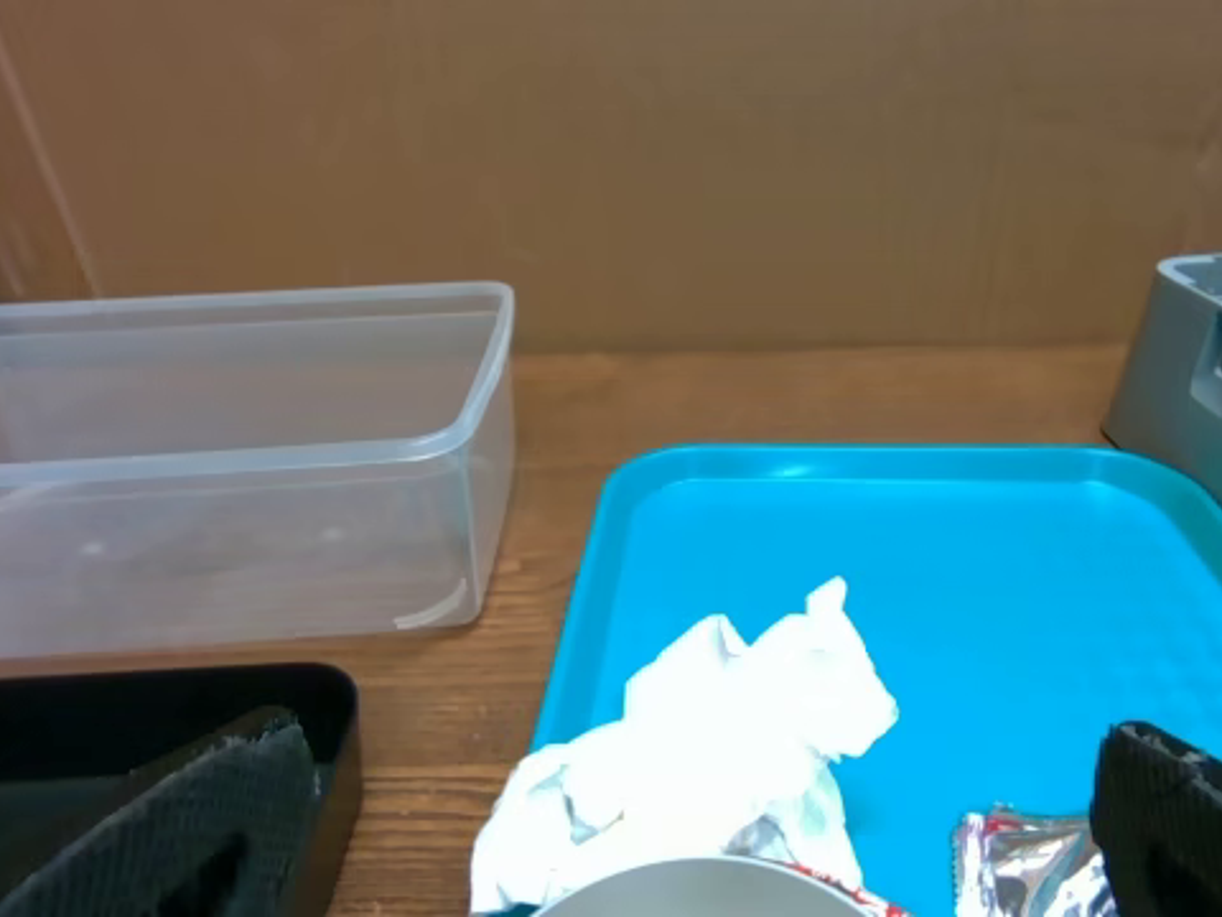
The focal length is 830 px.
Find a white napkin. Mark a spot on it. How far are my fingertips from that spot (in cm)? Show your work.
Where the fingertips would meet: at (698, 753), depth ≈ 9.5 cm
White napkin: at (698, 778), depth ≈ 23.9 cm
Forward = object depth - fingertip depth = 23.9 - 9.5 = 14.4 cm
Right of the fingertips ≈ -0.1 cm
Down from the fingertips ≈ 5.8 cm
Distance = sqrt(forward^2 + right^2 + down^2) = sqrt(14.4^2 + (-0.1)^2 + 5.8^2) = 15.5 cm
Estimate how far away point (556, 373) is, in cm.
59.7
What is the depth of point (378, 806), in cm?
28.6
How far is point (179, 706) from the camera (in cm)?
28.5
